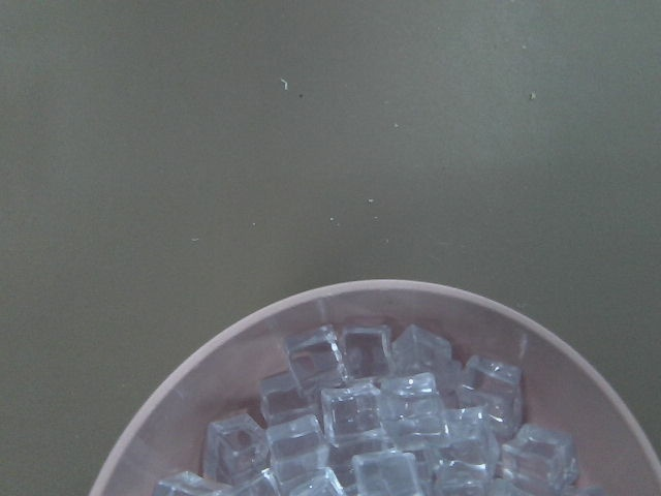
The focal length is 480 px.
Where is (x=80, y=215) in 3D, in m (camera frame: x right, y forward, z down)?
(-0.132, 0.252, -0.019)

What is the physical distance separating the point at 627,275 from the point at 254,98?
0.24 m

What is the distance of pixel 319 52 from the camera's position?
290 millimetres

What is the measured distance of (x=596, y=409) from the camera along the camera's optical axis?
0.18m

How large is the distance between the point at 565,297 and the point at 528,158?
0.282ft

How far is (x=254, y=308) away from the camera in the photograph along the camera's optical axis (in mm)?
255

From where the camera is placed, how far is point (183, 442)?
0.18 metres

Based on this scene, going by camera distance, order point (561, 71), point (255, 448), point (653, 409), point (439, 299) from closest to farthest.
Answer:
point (439, 299)
point (255, 448)
point (653, 409)
point (561, 71)

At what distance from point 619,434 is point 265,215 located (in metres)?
0.19

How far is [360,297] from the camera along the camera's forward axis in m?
0.17

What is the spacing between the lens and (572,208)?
291 mm

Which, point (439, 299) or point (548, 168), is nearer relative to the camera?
point (439, 299)

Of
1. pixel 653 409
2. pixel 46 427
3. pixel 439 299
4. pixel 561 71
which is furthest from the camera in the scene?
pixel 561 71

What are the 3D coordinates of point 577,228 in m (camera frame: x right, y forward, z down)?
(0.148, 0.289, -0.013)

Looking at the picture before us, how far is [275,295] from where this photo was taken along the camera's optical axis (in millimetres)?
258

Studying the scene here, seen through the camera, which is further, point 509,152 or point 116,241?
point 509,152

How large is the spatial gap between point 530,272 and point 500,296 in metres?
0.02

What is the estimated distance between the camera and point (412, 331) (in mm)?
200

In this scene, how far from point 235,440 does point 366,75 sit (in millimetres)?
215

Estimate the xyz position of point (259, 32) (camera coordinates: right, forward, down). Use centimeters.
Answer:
(-4.3, 28.7, -13.0)

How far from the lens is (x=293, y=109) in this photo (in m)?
0.28

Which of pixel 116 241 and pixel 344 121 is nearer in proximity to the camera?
pixel 116 241
